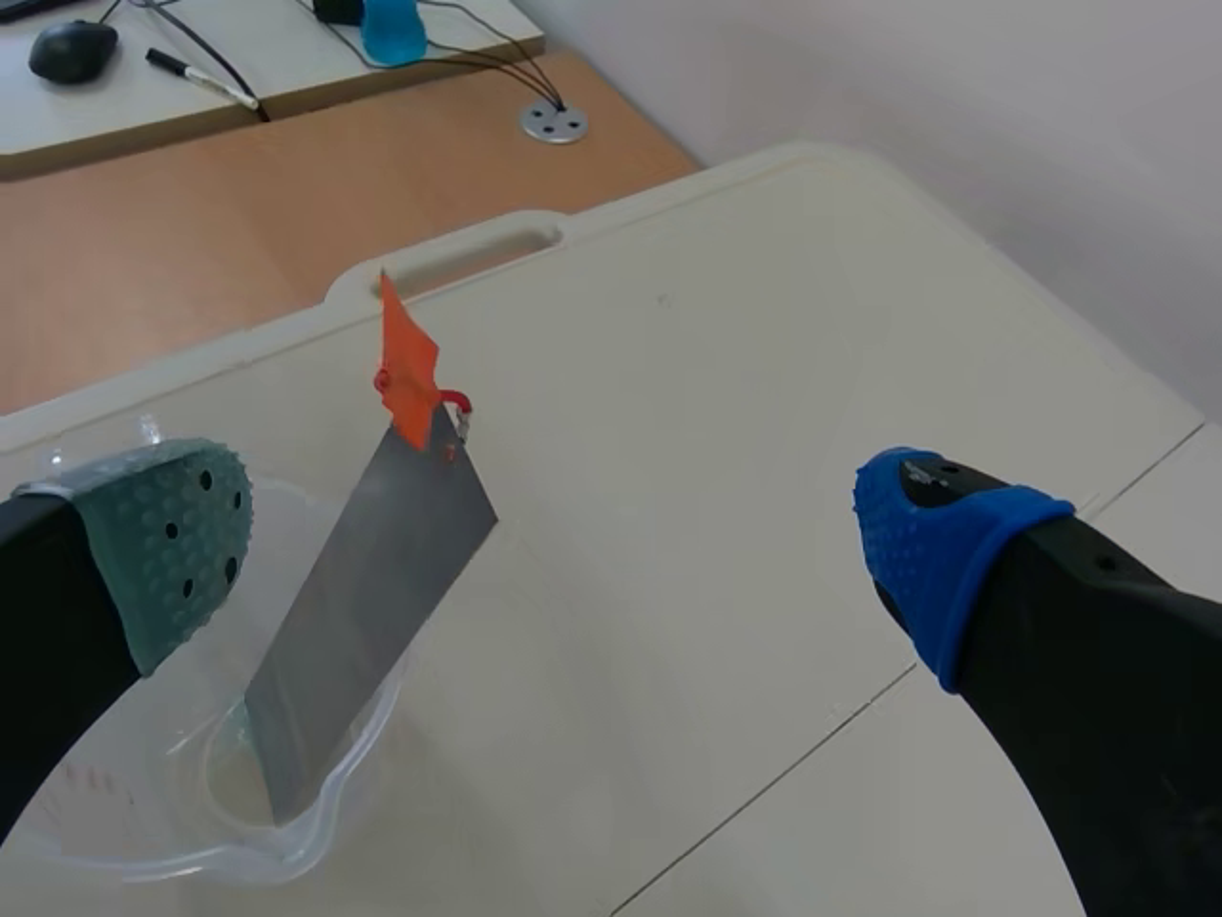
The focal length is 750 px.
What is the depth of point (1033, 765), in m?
0.08
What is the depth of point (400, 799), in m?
0.23
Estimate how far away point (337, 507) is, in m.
0.28
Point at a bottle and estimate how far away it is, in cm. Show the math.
Position in the image: (392, 29)
Opposite edges: (361, 33), (424, 33)
Size in pixels = 424 − 361 = 63 px
Actual size ≈ 6.6 cm
Distance from the camera = focal length × actual size ÷ size in pixels = 750 × 6.6 ÷ 63 = 78.6 cm
